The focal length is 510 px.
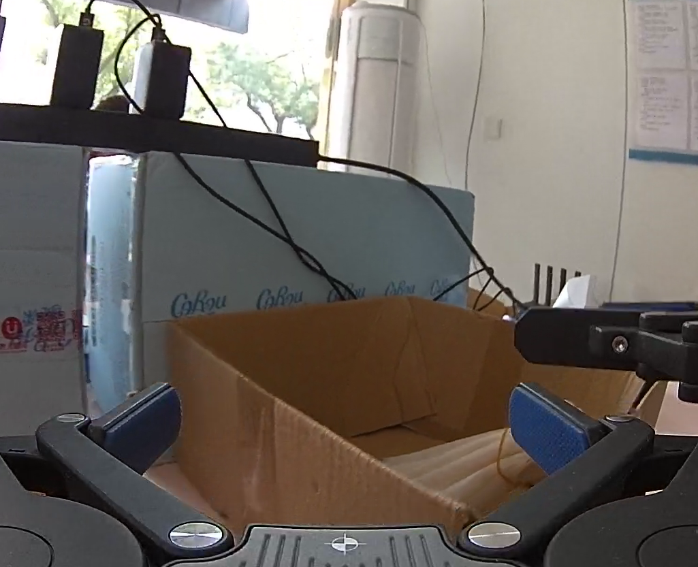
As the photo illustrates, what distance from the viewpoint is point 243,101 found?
3.422m

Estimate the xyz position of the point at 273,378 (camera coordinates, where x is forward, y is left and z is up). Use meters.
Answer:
(0.464, 0.070, -0.088)

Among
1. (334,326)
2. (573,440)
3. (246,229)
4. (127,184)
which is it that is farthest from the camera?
(334,326)

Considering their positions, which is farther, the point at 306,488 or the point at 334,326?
the point at 334,326

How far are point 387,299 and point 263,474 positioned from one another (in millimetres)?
287

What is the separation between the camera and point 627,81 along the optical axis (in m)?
1.640

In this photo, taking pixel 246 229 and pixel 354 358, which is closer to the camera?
pixel 246 229

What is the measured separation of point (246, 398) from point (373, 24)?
188.3 cm

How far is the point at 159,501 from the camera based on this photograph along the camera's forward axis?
0.068m

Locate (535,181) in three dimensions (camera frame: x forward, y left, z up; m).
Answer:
(1.955, -0.765, 0.413)

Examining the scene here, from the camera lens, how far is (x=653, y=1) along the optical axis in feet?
4.925

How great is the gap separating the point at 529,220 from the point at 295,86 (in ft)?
7.087

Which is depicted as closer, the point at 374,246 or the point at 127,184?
the point at 127,184

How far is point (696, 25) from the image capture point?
1402mm

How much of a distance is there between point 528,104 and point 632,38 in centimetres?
53.8

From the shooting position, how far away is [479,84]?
2.073 meters

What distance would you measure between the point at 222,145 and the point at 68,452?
1.277 ft

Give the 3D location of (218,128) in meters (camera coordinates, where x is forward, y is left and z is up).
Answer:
(0.429, 0.117, 0.137)

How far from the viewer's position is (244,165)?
1.438 feet

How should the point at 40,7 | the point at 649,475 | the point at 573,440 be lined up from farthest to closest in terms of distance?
the point at 40,7, the point at 573,440, the point at 649,475

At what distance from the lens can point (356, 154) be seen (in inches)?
73.80

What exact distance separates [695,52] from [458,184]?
3.898 feet

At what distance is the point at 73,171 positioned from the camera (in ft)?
1.088
